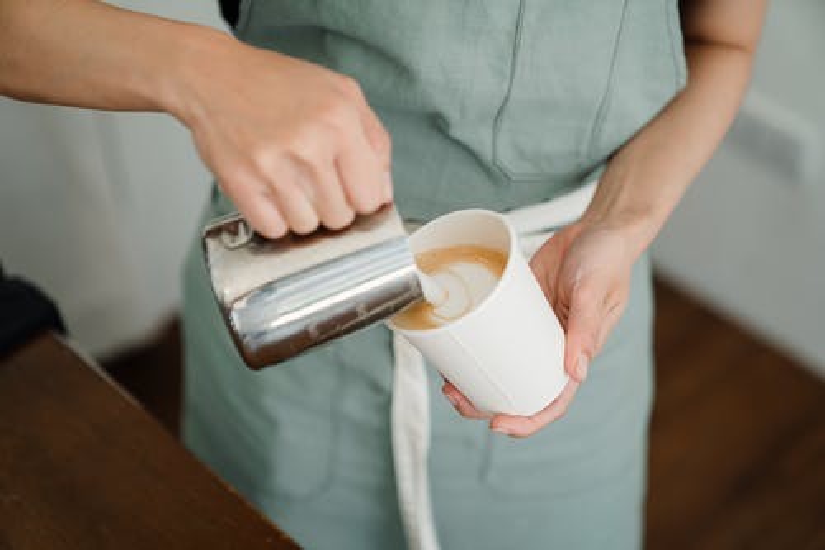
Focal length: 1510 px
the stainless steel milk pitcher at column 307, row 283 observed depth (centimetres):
81
